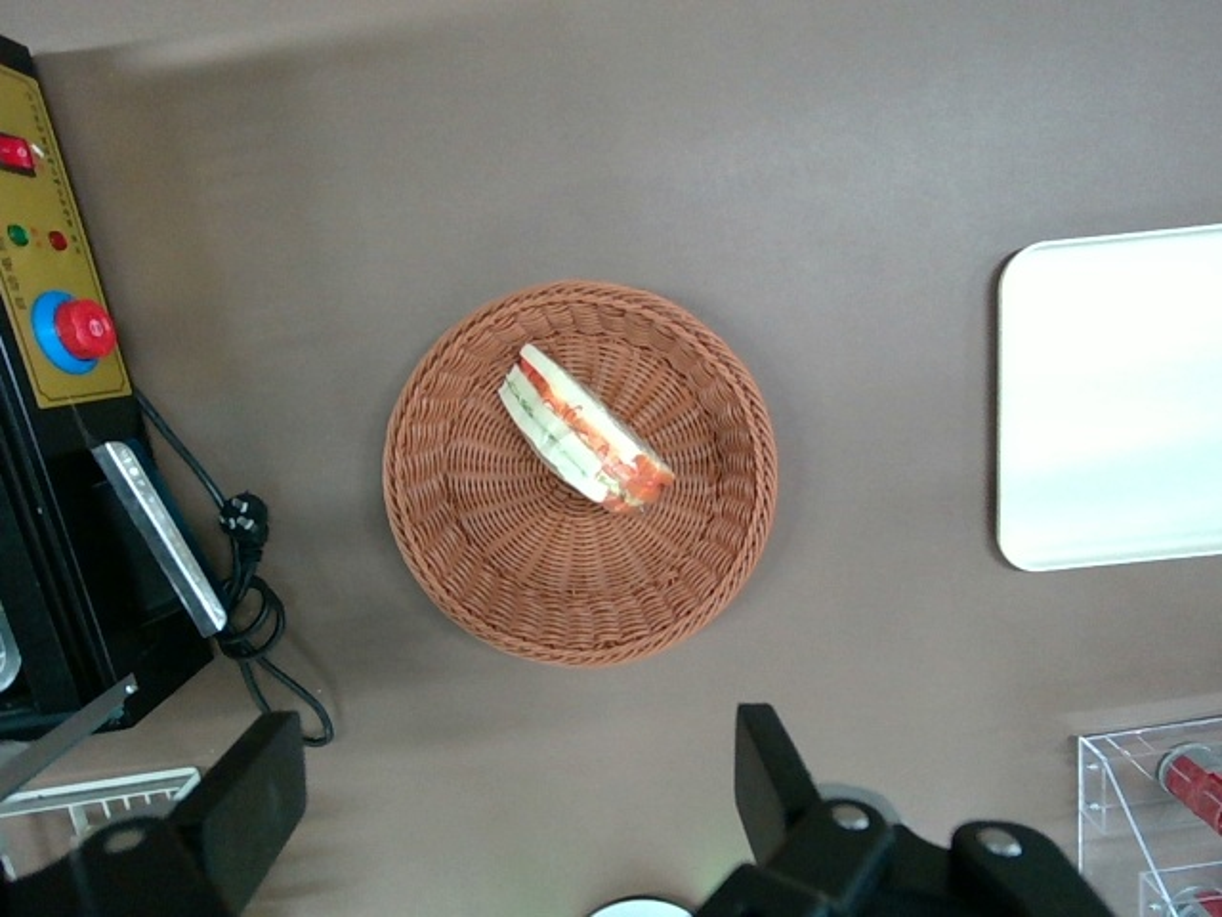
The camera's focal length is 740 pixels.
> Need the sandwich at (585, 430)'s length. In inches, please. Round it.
6 in
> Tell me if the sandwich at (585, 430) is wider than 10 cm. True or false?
false
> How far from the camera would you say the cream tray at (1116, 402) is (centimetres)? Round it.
58 cm
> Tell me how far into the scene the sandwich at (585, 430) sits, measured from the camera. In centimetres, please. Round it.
52 cm
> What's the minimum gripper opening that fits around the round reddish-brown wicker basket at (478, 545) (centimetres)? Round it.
29 cm
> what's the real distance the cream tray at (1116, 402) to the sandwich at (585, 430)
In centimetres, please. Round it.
42 cm
